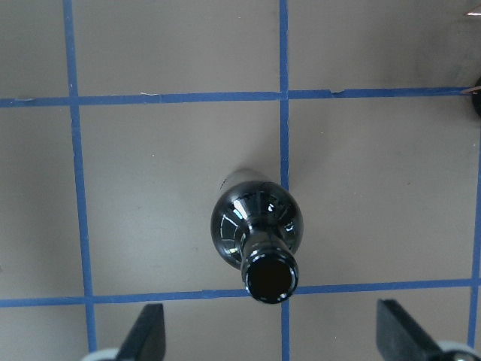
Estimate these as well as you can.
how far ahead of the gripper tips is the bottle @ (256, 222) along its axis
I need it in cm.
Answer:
7.9
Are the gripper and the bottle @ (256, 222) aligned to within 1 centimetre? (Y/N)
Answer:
N
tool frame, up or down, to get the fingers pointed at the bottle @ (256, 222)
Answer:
up
